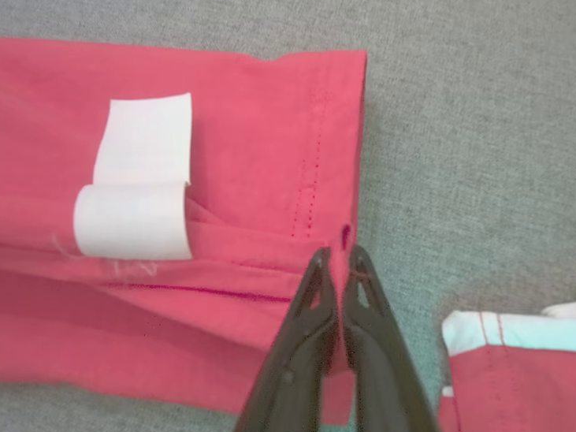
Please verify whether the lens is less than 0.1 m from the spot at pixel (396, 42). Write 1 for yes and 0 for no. 0
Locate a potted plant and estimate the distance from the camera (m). I don't see a potted plant.
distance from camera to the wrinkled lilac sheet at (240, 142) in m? The camera can't see the wrinkled lilac sheet from here.
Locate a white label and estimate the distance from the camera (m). (135, 180), 0.123 m
